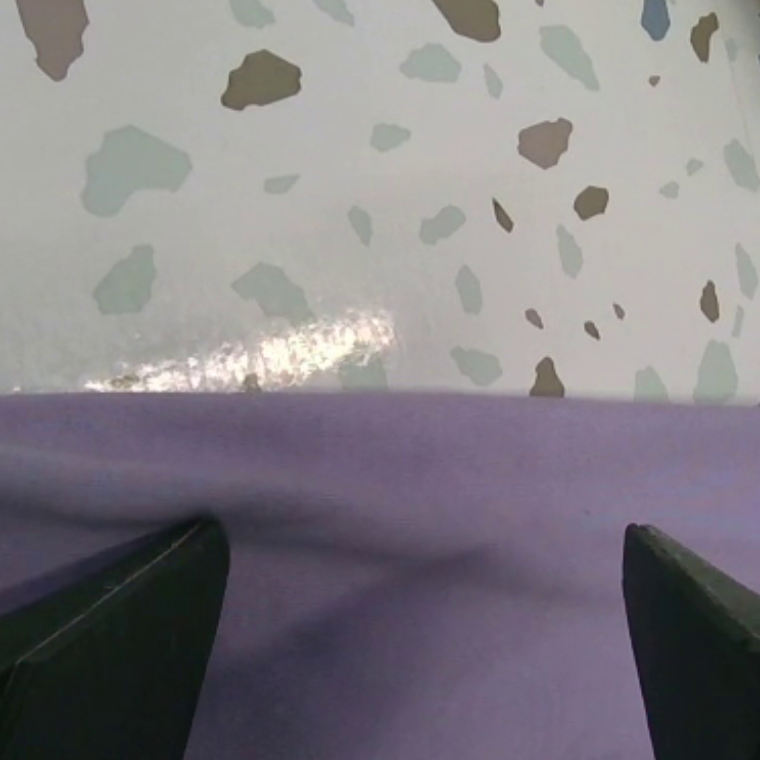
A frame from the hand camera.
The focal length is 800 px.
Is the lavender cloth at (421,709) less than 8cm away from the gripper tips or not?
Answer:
Yes.
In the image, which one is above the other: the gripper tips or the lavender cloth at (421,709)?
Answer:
The gripper tips.
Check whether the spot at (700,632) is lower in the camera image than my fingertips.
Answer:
Yes.
